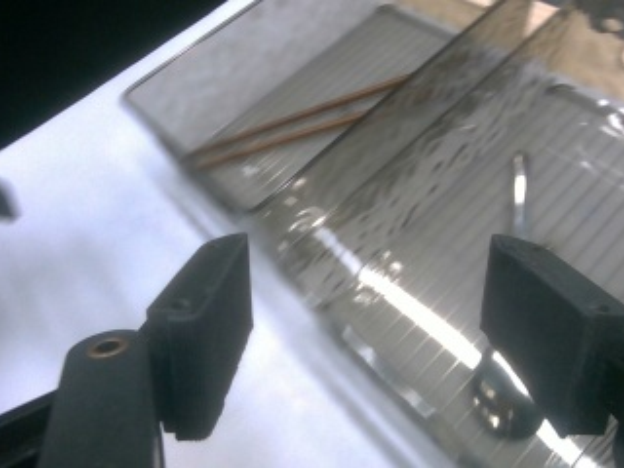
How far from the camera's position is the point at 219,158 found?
0.345m

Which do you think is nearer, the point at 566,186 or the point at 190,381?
the point at 190,381

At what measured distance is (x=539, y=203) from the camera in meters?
0.268

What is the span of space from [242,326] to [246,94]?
0.310 meters

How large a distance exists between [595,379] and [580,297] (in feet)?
0.045

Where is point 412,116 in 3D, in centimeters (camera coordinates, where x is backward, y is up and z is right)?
(-26.0, 7.3, 6.2)

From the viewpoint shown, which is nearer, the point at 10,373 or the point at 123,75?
the point at 10,373

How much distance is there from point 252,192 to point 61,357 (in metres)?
0.173

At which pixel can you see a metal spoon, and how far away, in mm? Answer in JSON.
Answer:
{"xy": [517, 192], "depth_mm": 276}

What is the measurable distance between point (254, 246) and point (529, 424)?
19.8 cm

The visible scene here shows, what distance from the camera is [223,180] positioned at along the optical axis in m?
0.337

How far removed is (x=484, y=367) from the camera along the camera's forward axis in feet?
0.747

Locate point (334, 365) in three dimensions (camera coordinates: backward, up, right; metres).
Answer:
(-0.247, -0.077, 0.013)

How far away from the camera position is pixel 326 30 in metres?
0.381

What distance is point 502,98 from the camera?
270 millimetres

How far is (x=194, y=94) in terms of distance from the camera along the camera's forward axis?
331 mm

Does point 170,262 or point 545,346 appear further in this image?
point 170,262

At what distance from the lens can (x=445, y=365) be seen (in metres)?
0.233
